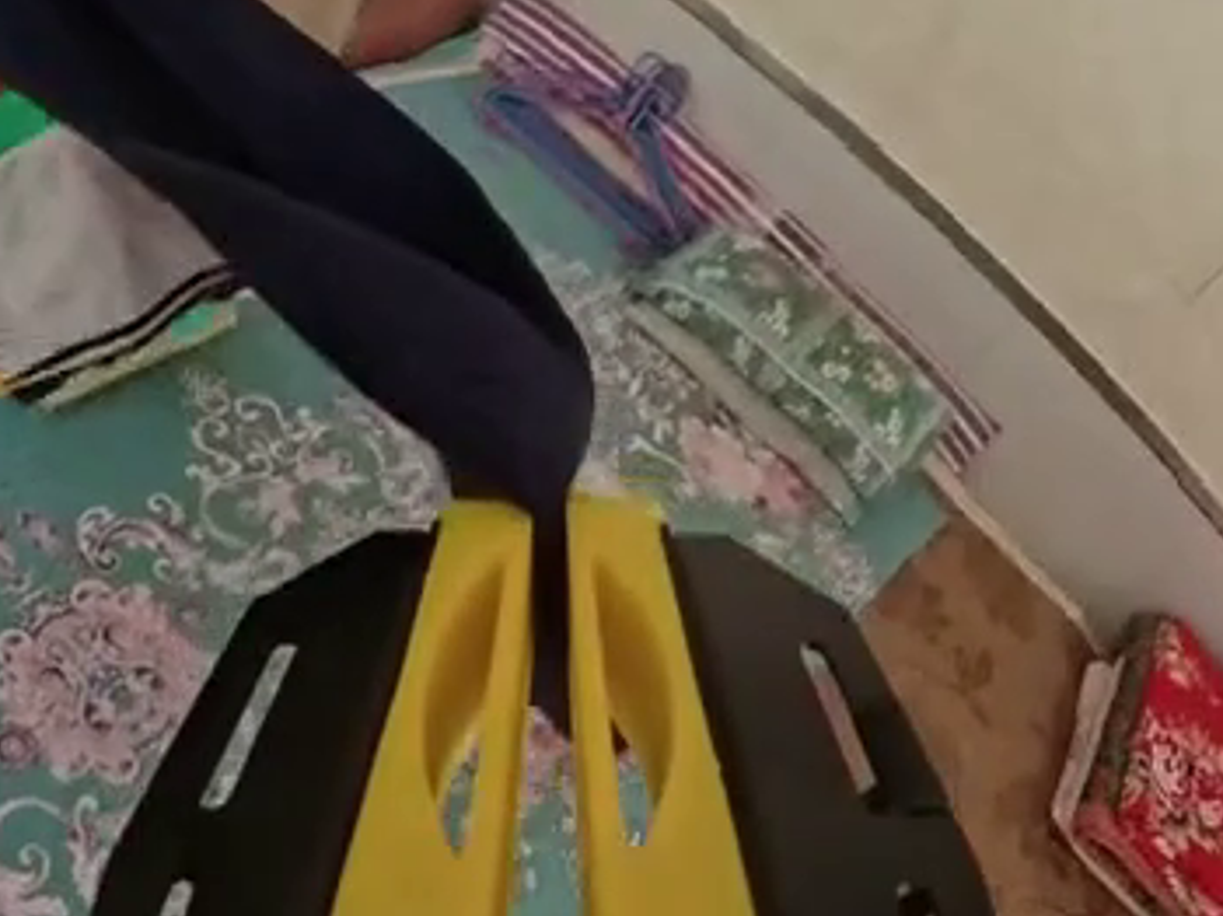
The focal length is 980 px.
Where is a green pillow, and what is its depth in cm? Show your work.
Position in the image: (735, 312)
Edges: (681, 253), (910, 469)
Size in the image = sqrt((910 - 681)^2 + (469 - 253)^2) = 315 px
Real size: about 50.6 cm
Distance from the camera = focal length * real size / size in the image = 980 * 50.6 / 315 = 157.4 cm
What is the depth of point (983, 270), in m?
1.537
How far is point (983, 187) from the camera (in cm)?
147.4
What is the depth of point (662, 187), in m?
1.747
